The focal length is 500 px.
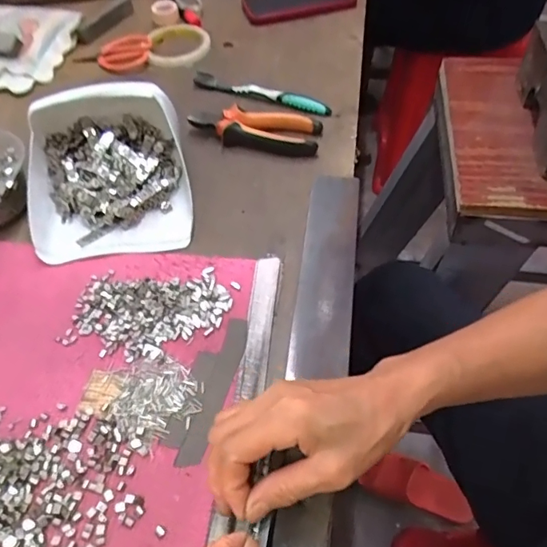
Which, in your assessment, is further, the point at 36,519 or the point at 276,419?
the point at 36,519

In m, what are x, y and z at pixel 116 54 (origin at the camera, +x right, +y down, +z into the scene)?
(-0.215, -0.300, 0.683)

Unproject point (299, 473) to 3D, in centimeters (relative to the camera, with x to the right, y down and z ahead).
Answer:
(1.5, 11.7, 29.3)

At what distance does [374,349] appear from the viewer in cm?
62.3

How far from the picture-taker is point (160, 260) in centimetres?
46.5

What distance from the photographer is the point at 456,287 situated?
2.044 ft

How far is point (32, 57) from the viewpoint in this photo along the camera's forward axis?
27.03 inches

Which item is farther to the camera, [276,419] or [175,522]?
[175,522]

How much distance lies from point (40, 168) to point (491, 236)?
19.83 inches

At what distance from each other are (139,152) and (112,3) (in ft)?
1.30

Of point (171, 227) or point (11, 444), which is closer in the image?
point (11, 444)

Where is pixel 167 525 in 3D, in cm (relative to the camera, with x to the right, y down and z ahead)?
(-7.0, 16.6, 32.9)

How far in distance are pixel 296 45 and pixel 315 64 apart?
0.04 m

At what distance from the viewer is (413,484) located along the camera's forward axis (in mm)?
966

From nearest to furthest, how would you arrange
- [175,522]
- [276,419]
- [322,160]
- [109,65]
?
[276,419]
[175,522]
[322,160]
[109,65]

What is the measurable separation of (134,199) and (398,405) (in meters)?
0.33

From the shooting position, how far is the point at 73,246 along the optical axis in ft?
1.57

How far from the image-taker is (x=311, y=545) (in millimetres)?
330

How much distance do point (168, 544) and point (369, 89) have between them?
1.67 meters

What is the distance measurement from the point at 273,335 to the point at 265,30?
49.2cm

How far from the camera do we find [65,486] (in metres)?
0.34

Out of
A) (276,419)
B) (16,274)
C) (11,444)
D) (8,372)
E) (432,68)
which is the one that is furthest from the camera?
(432,68)

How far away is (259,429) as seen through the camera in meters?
0.29
